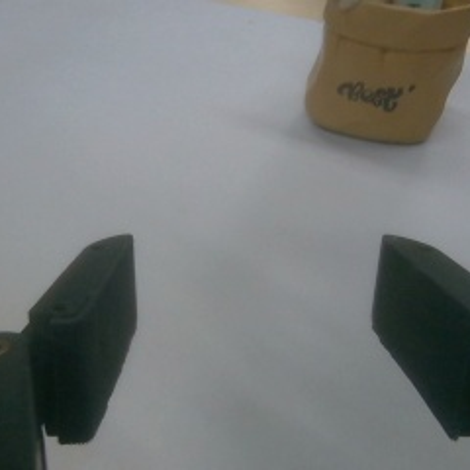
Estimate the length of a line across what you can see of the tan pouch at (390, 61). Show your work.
Physical span ≈ 7.3 cm
Opposite edges: (321, 45), (457, 77)
Apparent span = √((457 - 321)² + (77 - 45)²) = 140 px
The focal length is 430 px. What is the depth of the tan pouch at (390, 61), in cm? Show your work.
Distance = focal length × physical span / apparent span = 430 × 7.3 / 140 = 22.4 cm
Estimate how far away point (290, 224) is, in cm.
22.4
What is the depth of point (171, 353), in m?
0.18
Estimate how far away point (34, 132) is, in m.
0.30
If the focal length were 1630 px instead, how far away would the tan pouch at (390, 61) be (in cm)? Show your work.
Distance = focal length × physical span / apparent span = 1630 × 7.3 / 140 = 85.0 cm
